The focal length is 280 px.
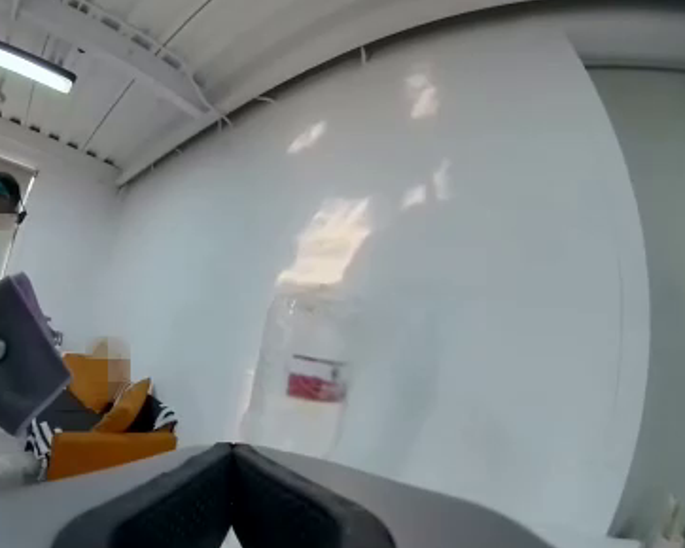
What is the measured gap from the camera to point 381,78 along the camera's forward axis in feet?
4.404

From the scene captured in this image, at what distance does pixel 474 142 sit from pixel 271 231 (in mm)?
935

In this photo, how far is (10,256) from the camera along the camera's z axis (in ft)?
5.189

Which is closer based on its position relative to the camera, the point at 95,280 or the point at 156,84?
the point at 156,84

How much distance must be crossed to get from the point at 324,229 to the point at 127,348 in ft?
5.969

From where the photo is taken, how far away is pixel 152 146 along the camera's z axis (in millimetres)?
2266

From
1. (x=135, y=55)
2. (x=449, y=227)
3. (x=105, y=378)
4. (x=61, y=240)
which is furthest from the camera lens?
(x=61, y=240)

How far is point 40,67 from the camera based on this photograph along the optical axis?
86.3 centimetres

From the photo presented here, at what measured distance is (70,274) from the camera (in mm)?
2125

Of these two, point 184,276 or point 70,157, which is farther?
point 70,157

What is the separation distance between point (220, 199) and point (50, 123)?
228.5cm

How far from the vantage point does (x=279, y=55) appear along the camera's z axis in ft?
5.029

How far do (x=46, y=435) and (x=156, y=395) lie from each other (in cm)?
71.0

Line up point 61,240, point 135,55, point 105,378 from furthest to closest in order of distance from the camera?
point 61,240 → point 105,378 → point 135,55

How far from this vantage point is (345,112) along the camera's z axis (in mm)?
1384

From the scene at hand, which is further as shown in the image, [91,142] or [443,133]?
[91,142]

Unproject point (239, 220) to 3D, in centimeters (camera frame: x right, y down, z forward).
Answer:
(-56.0, -31.3, 152.1)

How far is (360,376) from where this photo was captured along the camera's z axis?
960 mm

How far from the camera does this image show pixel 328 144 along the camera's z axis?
1370mm

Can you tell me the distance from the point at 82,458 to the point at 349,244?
4.958 feet

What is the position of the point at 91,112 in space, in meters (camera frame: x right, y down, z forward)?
(-2.077, -1.565, 1.734)

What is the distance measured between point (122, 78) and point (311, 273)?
2083 millimetres

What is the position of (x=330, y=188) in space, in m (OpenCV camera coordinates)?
(-0.044, -0.383, 1.282)
